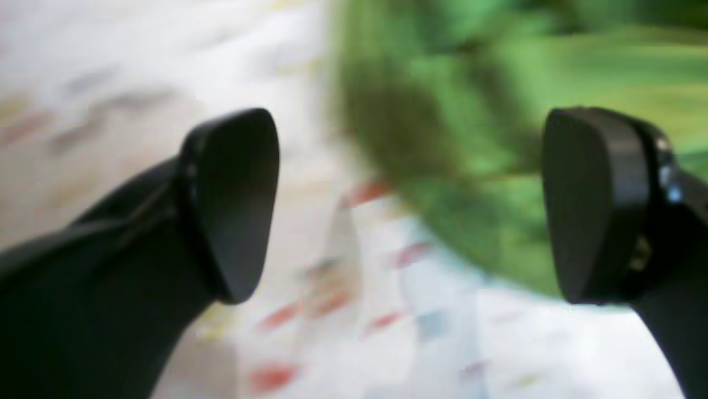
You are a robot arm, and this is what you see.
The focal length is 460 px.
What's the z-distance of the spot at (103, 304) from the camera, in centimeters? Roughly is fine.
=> approx. 7 centimeters
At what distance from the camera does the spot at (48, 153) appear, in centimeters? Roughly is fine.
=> approx. 17 centimeters
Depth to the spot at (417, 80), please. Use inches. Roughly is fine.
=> approx. 6 inches
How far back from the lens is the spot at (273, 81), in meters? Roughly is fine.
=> approx. 0.16 meters
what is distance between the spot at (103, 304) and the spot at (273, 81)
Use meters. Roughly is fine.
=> approx. 0.11 meters
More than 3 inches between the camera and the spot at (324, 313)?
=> yes
